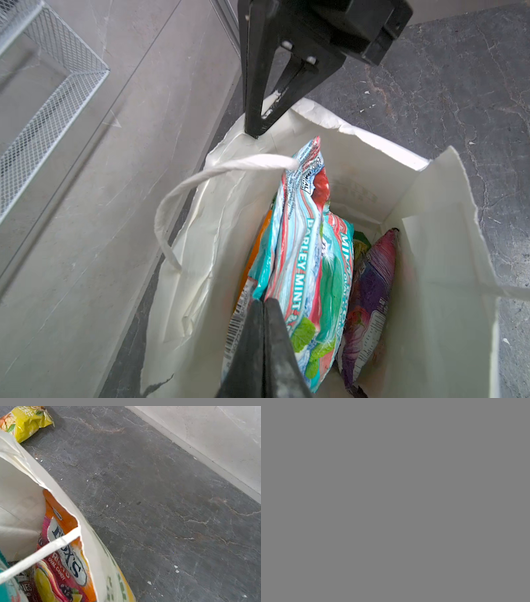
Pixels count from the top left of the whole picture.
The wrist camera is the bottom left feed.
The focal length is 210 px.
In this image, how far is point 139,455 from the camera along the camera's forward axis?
1.536ft

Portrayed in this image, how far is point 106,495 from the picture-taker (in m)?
0.42

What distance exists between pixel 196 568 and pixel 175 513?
0.10 metres

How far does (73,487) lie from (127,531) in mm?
143

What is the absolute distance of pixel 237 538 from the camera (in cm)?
39.6

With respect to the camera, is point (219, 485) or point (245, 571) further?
point (219, 485)

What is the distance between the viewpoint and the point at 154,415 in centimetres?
52.4

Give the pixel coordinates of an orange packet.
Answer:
(66, 561)

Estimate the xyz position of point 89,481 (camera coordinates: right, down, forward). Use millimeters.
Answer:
(-90, -46, 432)

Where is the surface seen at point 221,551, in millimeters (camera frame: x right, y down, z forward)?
(153, 76, 384)

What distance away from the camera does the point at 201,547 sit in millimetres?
384

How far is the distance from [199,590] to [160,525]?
11.6 centimetres

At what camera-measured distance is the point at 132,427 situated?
0.51 metres

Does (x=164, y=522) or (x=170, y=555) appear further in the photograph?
(x=164, y=522)

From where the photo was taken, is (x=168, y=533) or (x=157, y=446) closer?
(x=168, y=533)

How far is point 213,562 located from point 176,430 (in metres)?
0.29

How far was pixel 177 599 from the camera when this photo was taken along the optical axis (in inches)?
13.56

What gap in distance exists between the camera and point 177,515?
0.41 meters
